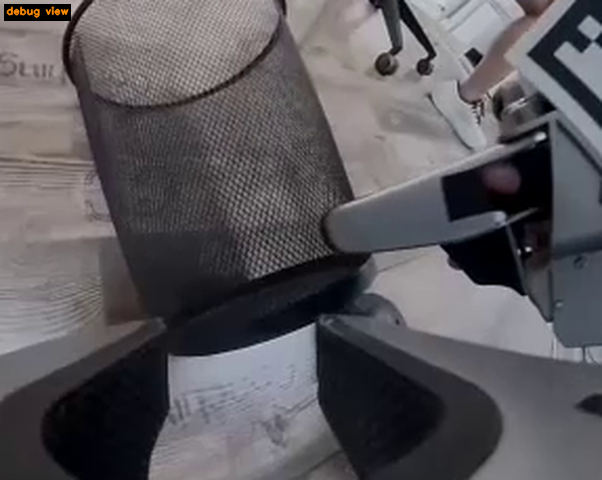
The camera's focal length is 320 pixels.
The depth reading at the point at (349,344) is nine centimetres.
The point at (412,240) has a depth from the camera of fifteen centimetres.
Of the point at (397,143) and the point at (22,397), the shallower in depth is the point at (22,397).
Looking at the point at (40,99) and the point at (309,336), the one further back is the point at (309,336).
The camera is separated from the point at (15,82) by twenty-four centimetres.
